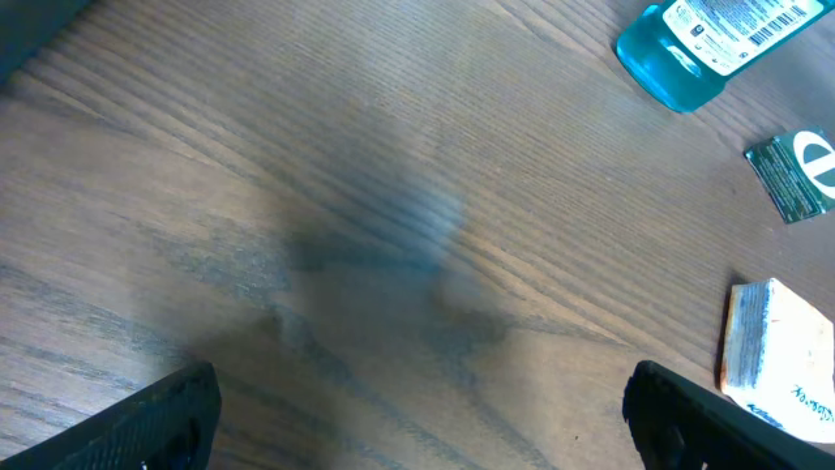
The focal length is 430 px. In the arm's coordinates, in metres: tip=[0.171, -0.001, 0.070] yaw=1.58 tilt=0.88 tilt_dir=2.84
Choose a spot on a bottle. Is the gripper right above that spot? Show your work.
Bottle: pixel (694, 41)
Where the gripper would land: (343, 390)
Error right in the image ≈ 0.201 m
Error up in the image ≈ 0.212 m
Image right, in the arm's axes = (cos(yaw), sin(yaw)) = (cos(1.58), sin(1.58)) = (-0.009, 1.000)
Image up, in the arm's axes = (-sin(yaw), cos(yaw)) = (-1.000, -0.009)
Move = error right × image right + error up × image up = 0.201 × (-0.009, 1.000) + 0.212 × (-1.000, -0.009) = (-0.214, 0.199) m
Target = tip + move = (0.171, -0.001) + (-0.214, 0.199) = (-0.043, 0.198) m
Distance to move = √((-0.214)² + 0.199²) = 0.292 m
Lined up (within 0.02 m)? 0.292 ≥ 0.02, so no
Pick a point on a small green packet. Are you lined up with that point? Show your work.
Small green packet: pixel (792, 158)
Where the gripper would land: (343, 390)
Error right in the image ≈ 0.306 m
Error up in the image ≈ 0.160 m
Image right, in the arm's axes = (cos(yaw), sin(yaw)) = (cos(1.58), sin(1.58)) = (-0.009, 1.000)
Image up, in the arm's axes = (-sin(yaw), cos(yaw)) = (-1.000, -0.009)
Move = error right × image right + error up × image up = 0.306 × (-0.009, 1.000) + 0.160 × (-1.000, -0.009) = (-0.163, 0.305) m
Target = tip + move = (0.171, -0.001) + (-0.163, 0.305) = (0.008, 0.304) m
Distance to move = √((-0.163)² + 0.305²) = 0.346 m
Lined up (within 0.02 m)? 0.346 ≥ 0.02, so no
